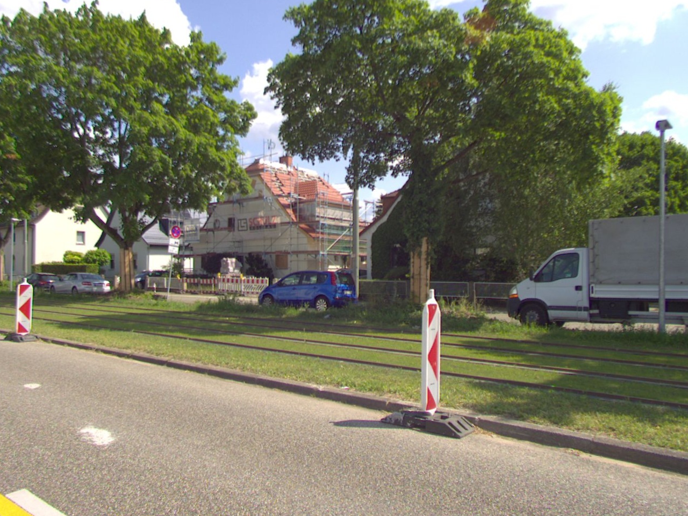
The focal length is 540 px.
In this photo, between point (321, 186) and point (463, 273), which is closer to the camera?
point (463, 273)

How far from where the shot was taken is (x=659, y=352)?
1046cm

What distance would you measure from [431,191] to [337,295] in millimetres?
4813

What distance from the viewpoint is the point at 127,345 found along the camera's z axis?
10.0 m

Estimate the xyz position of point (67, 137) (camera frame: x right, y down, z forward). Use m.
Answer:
(-12.86, -5.44, 23.88)

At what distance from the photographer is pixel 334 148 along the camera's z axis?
64.8 feet

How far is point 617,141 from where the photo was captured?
14.4 m

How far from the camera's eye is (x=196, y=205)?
2900 centimetres

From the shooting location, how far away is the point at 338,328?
14.6 m

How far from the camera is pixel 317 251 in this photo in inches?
1500

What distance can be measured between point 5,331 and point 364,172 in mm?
12353

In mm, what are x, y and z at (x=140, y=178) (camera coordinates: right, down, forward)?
(-9332, -3566, 23799)

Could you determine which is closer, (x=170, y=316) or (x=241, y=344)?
(x=241, y=344)

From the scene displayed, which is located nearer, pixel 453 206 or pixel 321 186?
pixel 453 206

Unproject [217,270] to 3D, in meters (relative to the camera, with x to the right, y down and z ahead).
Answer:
(-9.43, 0.92, 39.07)

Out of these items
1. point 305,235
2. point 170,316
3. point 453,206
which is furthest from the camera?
point 305,235

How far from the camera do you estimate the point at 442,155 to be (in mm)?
18805

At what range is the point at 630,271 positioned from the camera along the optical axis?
13.4 m

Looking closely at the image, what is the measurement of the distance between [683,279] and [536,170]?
4.10 metres

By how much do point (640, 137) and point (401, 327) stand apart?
114ft

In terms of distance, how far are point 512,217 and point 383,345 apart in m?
12.6

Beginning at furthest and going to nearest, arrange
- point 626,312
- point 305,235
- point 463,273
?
point 305,235
point 463,273
point 626,312

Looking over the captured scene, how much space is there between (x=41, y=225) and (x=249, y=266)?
33939 mm
